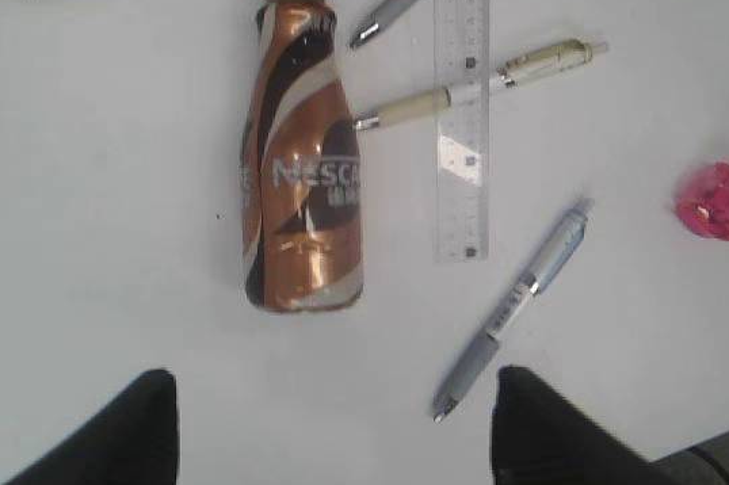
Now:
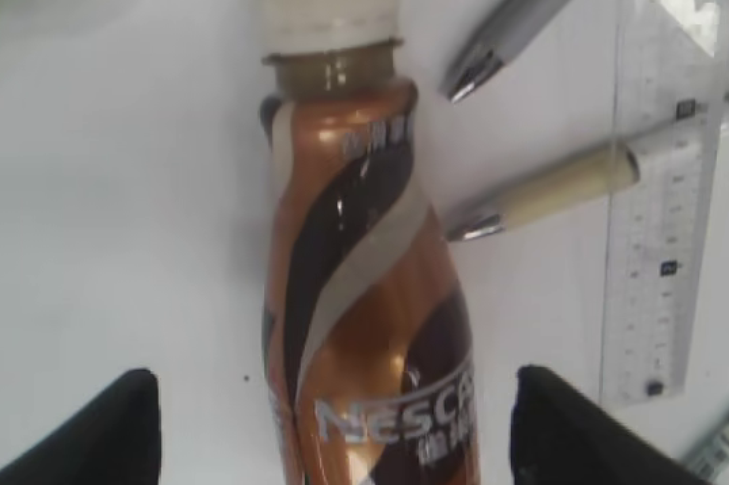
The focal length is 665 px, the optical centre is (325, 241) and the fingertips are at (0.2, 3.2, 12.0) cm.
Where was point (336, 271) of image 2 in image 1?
[291, 87]
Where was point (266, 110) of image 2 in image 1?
[259, 14]
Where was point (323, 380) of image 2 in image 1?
[279, 146]
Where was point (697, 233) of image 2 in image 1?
[483, 139]
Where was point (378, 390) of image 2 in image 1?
[308, 152]
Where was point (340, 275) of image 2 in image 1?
[293, 89]
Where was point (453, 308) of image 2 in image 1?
[348, 126]
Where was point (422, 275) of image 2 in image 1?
[333, 101]
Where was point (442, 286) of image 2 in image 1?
[344, 113]
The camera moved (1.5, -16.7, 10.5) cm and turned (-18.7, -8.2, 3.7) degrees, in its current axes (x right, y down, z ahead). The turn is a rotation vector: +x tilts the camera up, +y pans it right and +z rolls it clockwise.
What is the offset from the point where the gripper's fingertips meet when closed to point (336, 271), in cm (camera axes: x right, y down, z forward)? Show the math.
Match in image 1: (291, 87)
Lens distortion: small
With the camera's turn undone = (291, 87) rotated by (18.7, 8.2, -3.7) degrees = (370, -171)
Shift in y = -171 - 271 = -442 px
Pixels from centre = -171 - 241 = -412 px
Depth = (focal length · move down - pixels from centre · move ahead) / shift = (665 · (-16.7) - (-412) · 10.5) / (-442) = (-11105.5 - (-4326)) / (-442) = -6779.5 / (-442) = 15.3 cm
Right of the camera = (x - centre x) · depth / focal length = (336 - 325) · 15.3 / 665 = 0.3 cm
Down from the camera = (y - centre y) · depth / focal length = (271 - 241) · 15.3 / 665 = 0.7 cm
Offset = (right, down, depth) - fingertips = (0.3, 0.7, 15.3) - (0.2, 3.2, 12.0) = (0.1, -2.5, 3.3) cm
Is that point where the fingertips would close? no
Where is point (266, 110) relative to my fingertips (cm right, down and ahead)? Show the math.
Match in image 1: (259, 14)
Lens distortion: small
With the camera's turn undone = (259, 14) rotated by (18.7, 8.2, -3.7) degrees = (327, -265)
Shift in y = -265 - 110 = -375 px
Pixels from centre = -265 - 241 = -506 px
Depth = (focal length · move down - pixels from centre · move ahead) / shift = (665 · (-16.7) - (-506) · 10.5) / (-375) = (-11105.5 - (-5313)) / (-375) = -5792.5 / (-375) = 15.4 cm
Right of the camera = (x - centre x) · depth / focal length = (266 - 325) · 15.4 / 665 = -1.4 cm
Down from the camera = (y - centre y) · depth / focal length = (110 - 241) · 15.4 / 665 = -3.0 cm
Offset = (right, down, depth) - fingertips = (-1.4, -3.0, 15.4) - (0.2, 3.2, 12.0) = (-1.6, -6.2, 3.4) cm
Is that point where the fingertips would close? no
